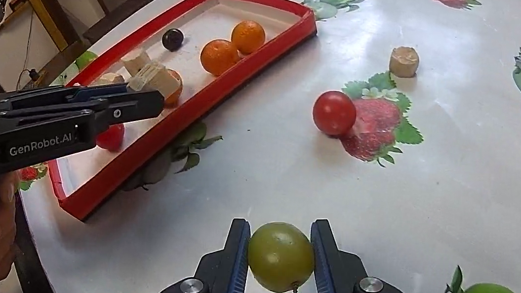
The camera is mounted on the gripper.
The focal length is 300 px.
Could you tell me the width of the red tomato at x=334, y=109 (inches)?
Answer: I'd say 1.2 inches.
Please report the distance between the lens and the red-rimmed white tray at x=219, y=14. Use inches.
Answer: 15.1 inches.
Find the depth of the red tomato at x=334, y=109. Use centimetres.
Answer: Roughly 20.4 centimetres from the viewpoint.
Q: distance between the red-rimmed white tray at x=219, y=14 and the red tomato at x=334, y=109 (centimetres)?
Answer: About 26.8 centimetres apart.
